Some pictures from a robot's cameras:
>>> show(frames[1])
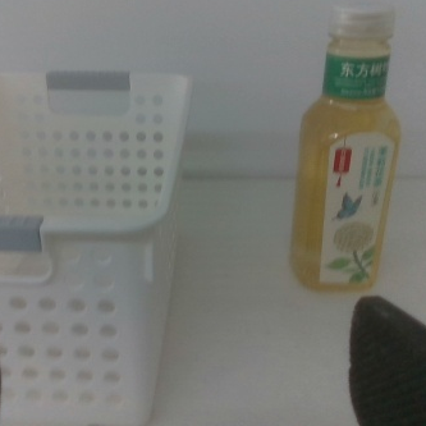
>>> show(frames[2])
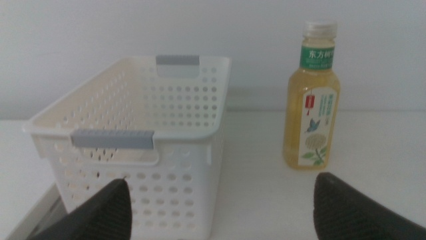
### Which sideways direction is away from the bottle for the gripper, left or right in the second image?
left

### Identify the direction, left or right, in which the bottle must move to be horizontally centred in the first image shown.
left

